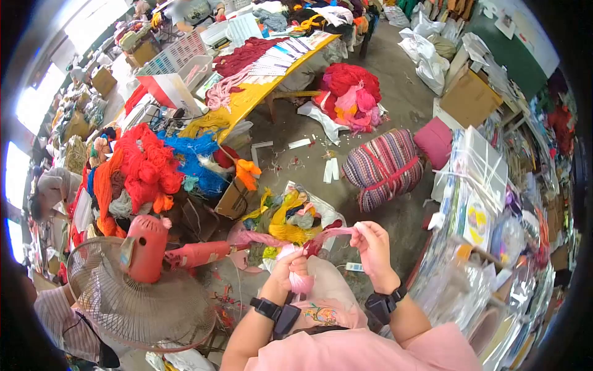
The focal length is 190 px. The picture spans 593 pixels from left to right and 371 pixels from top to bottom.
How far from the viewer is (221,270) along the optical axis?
115.0 cm

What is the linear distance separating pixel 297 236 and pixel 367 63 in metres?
1.80

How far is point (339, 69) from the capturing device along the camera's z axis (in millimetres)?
1094

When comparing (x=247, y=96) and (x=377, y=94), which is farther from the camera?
(x=377, y=94)

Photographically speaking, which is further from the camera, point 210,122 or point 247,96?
point 247,96

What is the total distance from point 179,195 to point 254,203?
0.56m

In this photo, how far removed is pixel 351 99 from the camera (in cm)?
120.7

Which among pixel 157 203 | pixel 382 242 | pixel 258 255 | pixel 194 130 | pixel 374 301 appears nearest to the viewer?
pixel 374 301

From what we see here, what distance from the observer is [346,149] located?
1.38 m

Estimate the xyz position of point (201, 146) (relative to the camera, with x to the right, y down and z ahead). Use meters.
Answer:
(-0.411, -0.168, 0.732)

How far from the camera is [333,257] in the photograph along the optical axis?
1.17m

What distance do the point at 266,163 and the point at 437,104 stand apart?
1.91 m

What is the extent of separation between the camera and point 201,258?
541 millimetres

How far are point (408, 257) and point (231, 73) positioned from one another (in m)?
1.71

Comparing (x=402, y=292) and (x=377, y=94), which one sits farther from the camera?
(x=377, y=94)

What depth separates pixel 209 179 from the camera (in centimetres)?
82.1

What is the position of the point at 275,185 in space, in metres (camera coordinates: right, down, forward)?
(-0.149, -0.004, 1.326)

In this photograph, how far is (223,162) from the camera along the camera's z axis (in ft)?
3.38

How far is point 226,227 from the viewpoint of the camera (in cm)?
124.3

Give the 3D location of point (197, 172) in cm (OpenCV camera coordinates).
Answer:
(-43.4, -6.0, 75.4)

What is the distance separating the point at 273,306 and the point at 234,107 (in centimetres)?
87.0

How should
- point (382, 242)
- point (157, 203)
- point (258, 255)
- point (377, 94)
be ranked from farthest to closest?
1. point (377, 94)
2. point (258, 255)
3. point (157, 203)
4. point (382, 242)

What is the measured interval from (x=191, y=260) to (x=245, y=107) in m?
0.72
